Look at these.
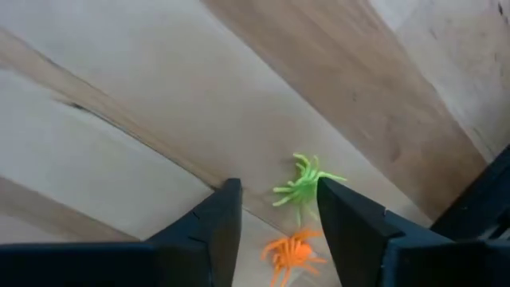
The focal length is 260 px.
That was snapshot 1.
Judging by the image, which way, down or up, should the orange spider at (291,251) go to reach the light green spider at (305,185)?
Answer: up
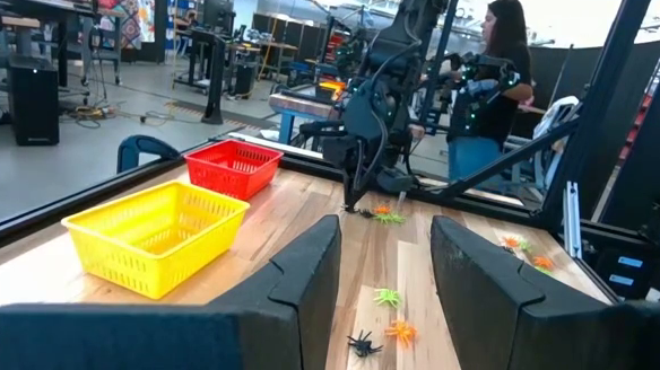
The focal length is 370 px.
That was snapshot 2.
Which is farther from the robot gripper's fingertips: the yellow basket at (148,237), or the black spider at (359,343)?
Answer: yellow basket
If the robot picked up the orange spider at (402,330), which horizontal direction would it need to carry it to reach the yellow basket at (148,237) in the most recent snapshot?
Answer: left
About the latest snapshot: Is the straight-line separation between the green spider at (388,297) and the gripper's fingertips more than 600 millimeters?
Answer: no
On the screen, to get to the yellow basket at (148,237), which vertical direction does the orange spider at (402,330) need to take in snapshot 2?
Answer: up
